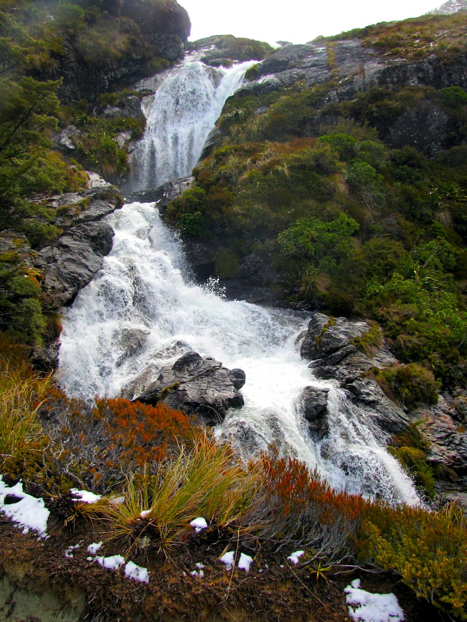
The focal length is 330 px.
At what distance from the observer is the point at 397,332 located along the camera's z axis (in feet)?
30.9

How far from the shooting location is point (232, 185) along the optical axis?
575 inches

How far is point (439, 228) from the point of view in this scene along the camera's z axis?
1315 centimetres

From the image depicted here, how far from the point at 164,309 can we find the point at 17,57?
7218 mm

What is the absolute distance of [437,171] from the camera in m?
15.5

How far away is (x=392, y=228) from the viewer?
42.6 feet

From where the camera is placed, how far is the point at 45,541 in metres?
2.99

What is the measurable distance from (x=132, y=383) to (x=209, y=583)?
589 cm

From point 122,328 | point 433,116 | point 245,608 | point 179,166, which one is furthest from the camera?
point 179,166

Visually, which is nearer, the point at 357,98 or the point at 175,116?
the point at 357,98

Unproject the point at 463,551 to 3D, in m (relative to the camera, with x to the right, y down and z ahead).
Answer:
(2.04, 2.14, 2.91)

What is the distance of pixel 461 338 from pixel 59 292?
37.5ft

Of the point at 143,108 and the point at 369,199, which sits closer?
the point at 369,199

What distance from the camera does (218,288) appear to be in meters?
12.9

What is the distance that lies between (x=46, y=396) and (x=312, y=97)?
2076 centimetres

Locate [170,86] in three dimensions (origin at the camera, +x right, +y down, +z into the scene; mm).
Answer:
(-4909, -17463, 25422)

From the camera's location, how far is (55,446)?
3.85 m

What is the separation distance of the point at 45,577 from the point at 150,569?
84 centimetres

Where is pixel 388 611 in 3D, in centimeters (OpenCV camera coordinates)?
(133, 258, 280)

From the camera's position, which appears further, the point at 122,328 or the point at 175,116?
the point at 175,116

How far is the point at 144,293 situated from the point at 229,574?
936 cm

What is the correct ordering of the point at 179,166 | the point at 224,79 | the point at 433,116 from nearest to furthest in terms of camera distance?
1. the point at 433,116
2. the point at 179,166
3. the point at 224,79

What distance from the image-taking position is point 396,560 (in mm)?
2998
